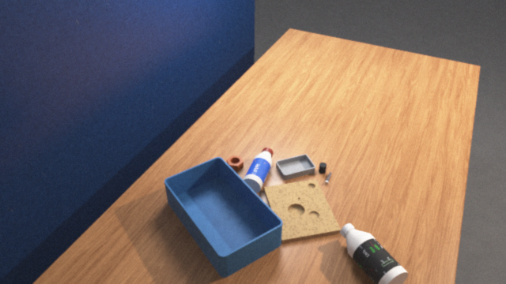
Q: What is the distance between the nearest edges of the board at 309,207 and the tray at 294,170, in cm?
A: 2.2 cm.
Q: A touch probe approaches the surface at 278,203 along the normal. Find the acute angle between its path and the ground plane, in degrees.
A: 90°.
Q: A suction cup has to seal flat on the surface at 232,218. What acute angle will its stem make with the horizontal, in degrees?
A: 90°.
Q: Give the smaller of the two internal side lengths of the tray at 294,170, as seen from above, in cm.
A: 5.2 cm.
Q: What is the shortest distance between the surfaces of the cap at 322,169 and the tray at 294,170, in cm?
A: 1.0 cm.
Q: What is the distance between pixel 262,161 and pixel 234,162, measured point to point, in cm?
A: 9.7 cm.
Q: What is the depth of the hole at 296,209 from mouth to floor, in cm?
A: 0.9 cm.
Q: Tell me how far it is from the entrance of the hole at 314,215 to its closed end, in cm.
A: 0.4 cm.
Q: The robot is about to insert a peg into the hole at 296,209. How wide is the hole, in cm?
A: 3.9 cm.
